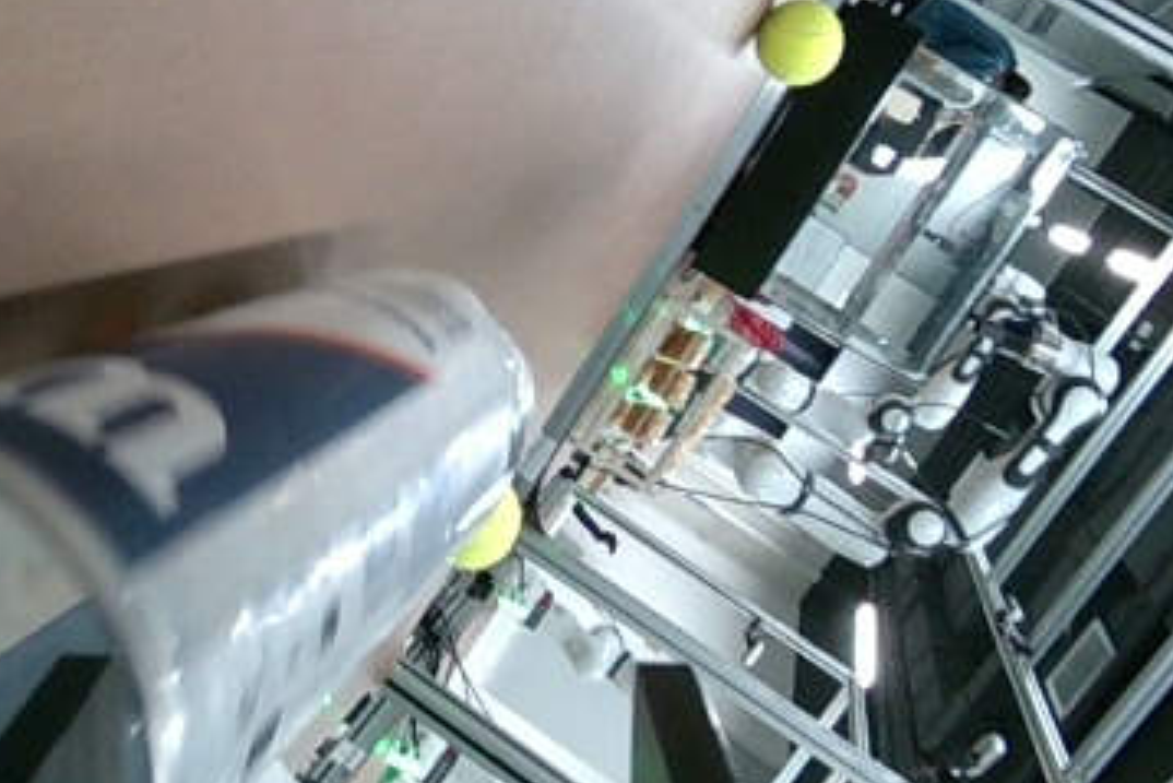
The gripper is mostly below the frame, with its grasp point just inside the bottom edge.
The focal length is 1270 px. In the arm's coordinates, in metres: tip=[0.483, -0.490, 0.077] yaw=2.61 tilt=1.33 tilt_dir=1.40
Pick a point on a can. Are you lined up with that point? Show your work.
Can: at (217, 506)
Where the gripper would land if it went straight down: (236, 661)
Offset right in the image ≈ 0.015 m
Offset up in the image ≈ 0.003 m
Image right, in the arm's axes = (cos(yaw), sin(yaw)) = (cos(2.61), sin(2.61)) = (-0.862, 0.507)
Image up, in the arm's axes = (-sin(yaw), cos(yaw)) = (-0.507, -0.862)
Move = offset right · image right + offset up · image up = 0.015 · (-0.862, 0.507) + 0.003 · (-0.507, -0.862) = (-0.014, 0.005) m
New position = tip + move = (0.483, -0.490) + (-0.014, 0.005) = (0.469, -0.485) m
Distance to move = √((-0.014)² + 0.005²) = 0.015 m
Lined up (within 0.02 m)? 0.015 < 0.02, so yes
